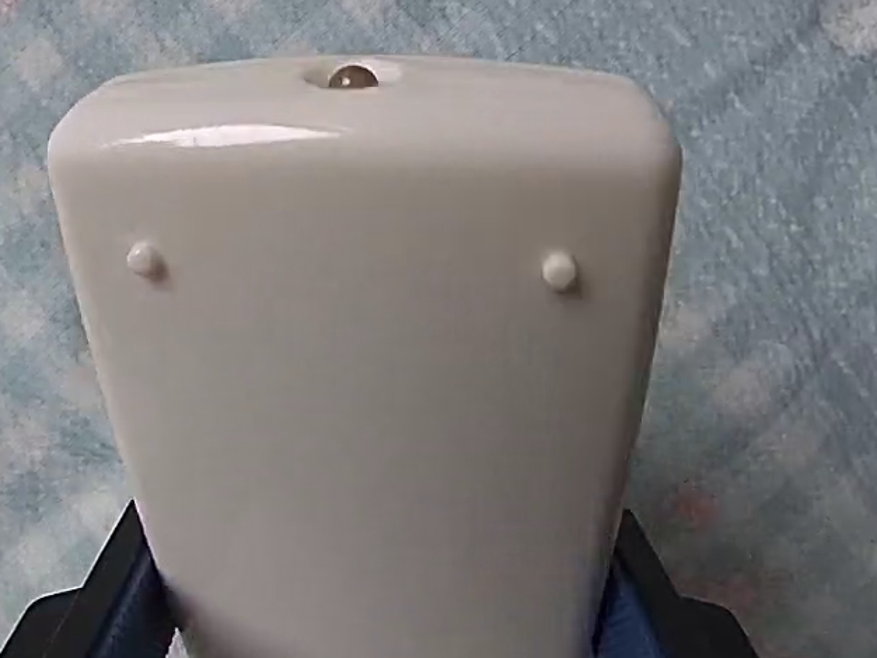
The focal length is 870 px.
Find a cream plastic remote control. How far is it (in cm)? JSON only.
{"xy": [371, 291], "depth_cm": 7.5}
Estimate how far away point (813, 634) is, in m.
0.167
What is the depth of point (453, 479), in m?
0.085
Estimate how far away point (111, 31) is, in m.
0.158
